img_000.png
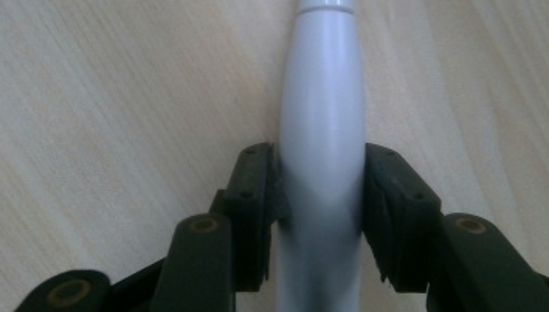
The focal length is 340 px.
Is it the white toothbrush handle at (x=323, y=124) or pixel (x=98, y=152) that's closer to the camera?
the white toothbrush handle at (x=323, y=124)

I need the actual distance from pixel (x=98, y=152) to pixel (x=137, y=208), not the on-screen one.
about 0.9 inches

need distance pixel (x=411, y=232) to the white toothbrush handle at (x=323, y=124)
about 1.2 inches

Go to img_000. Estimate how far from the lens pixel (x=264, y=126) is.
about 4.5 inches

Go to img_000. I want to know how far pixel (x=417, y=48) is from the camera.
about 4.4 inches

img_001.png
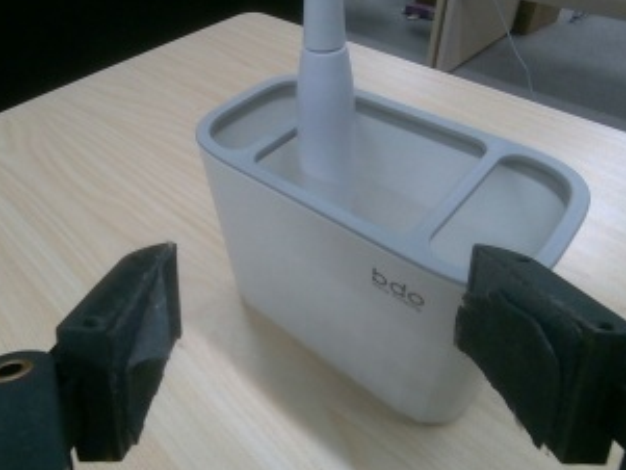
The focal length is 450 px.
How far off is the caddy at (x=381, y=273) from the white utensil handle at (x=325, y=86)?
about 2.9 inches

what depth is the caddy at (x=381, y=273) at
about 6.2 inches

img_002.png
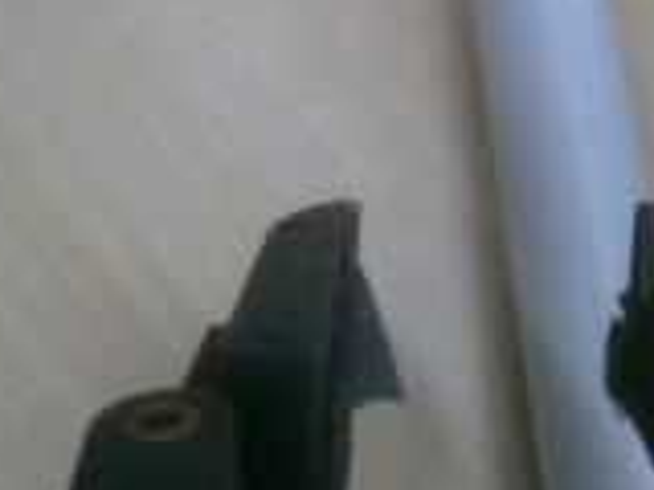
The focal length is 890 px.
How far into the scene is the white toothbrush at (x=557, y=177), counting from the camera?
about 6.0 inches

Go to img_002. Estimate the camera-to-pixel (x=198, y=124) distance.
about 6.5 inches

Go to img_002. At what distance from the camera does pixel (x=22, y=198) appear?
about 6.2 inches

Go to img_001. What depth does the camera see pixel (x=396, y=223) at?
about 9.6 inches

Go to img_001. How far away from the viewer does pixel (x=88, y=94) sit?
about 17.9 inches

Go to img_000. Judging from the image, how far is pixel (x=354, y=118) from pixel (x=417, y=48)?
about 1.9 inches

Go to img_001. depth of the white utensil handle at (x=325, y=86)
about 6.8 inches

